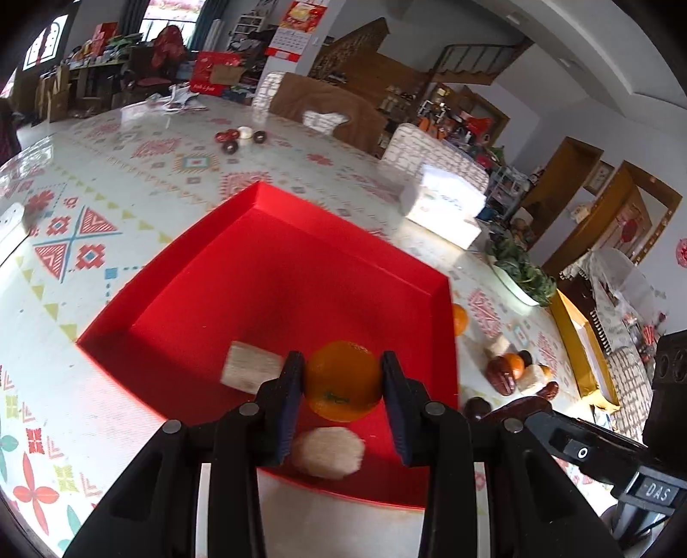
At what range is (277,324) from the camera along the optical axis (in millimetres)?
191

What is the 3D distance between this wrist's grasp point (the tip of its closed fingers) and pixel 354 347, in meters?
0.018

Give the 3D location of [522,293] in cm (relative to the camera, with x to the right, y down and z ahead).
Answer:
(34.8, 0.8, 42.5)

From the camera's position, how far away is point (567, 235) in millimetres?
2097

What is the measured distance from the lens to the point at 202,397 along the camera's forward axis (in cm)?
13.2

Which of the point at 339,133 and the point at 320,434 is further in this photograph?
the point at 339,133

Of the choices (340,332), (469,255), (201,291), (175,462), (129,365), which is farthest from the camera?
(469,255)

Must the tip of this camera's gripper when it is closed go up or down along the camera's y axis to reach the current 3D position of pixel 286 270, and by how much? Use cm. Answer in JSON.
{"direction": "up", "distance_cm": 5.2}

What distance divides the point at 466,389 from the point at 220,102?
0.852 m

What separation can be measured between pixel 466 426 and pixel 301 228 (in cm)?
25.2

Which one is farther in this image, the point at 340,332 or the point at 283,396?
the point at 340,332

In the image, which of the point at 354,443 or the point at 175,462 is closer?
the point at 175,462

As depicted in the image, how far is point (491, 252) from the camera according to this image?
1.559ft

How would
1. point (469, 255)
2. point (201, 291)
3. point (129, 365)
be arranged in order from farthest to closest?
1. point (469, 255)
2. point (201, 291)
3. point (129, 365)

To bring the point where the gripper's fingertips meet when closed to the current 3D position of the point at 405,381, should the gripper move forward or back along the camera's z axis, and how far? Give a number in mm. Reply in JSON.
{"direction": "back", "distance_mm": 36}

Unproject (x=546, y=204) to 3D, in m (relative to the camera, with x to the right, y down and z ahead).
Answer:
(2.863, -1.200, 2.754)

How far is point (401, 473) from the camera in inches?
5.78

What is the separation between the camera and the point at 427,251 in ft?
1.263

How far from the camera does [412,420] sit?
0.249 ft

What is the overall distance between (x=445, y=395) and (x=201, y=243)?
0.233 metres

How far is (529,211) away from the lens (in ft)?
10.115

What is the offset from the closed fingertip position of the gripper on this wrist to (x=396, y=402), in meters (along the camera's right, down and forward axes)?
(0.019, 0.005, -0.045)

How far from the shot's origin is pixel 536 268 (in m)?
0.450

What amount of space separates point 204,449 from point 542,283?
0.561 metres

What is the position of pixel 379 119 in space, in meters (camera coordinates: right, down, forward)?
(0.128, -0.587, 0.771)

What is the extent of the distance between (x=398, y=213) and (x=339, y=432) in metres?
0.382

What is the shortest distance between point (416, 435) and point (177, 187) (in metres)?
0.324
